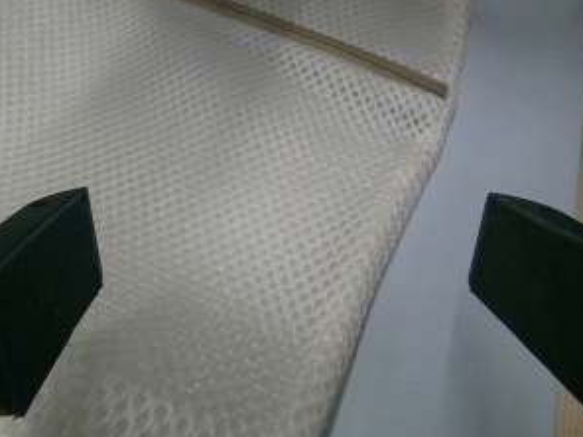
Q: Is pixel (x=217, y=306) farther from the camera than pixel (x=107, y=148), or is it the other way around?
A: Pixel (x=107, y=148)
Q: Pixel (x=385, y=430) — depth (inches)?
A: Around 4.8 in
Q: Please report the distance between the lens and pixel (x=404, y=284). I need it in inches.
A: Around 5.7 in
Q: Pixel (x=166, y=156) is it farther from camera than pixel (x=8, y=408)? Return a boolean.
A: True
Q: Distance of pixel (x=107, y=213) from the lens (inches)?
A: Around 5.4 in
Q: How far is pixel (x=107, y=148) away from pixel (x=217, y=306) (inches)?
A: Around 2.8 in
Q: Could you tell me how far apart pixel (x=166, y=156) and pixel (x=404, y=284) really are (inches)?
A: Around 3.7 in
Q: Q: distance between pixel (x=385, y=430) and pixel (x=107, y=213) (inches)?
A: Around 4.2 in
